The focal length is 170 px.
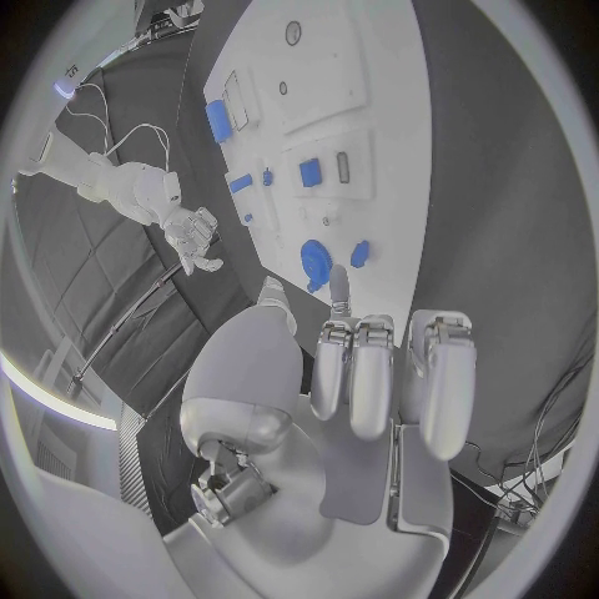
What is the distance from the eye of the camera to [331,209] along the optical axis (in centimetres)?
18.7

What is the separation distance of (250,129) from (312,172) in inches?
5.80

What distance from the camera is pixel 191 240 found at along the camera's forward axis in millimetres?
305

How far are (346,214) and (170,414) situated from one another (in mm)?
1344

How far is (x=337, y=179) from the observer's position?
15.0 cm

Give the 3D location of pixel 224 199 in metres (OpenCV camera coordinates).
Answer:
(-0.234, -0.239, 0.435)

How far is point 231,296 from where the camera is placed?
126.9cm

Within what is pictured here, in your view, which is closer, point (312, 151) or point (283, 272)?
point (312, 151)

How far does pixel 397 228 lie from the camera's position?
13.9cm

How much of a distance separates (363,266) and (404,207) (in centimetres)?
8.2

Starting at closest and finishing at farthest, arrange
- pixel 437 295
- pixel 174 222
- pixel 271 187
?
pixel 437 295 < pixel 271 187 < pixel 174 222

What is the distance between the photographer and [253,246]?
44.5 centimetres

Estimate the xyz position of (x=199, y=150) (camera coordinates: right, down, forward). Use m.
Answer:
(-0.333, -0.383, 0.401)

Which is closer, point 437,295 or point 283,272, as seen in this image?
point 437,295

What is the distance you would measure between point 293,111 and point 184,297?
119.5 cm

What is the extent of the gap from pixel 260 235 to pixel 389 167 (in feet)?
1.020

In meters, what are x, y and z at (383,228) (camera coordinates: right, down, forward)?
(0.078, -0.056, 0.150)

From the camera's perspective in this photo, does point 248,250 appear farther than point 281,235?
Yes

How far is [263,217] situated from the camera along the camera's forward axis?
289mm

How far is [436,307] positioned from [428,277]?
3.0 centimetres

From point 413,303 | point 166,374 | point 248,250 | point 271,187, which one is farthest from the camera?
point 166,374

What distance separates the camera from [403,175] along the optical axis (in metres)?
0.109

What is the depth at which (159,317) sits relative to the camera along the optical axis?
900mm
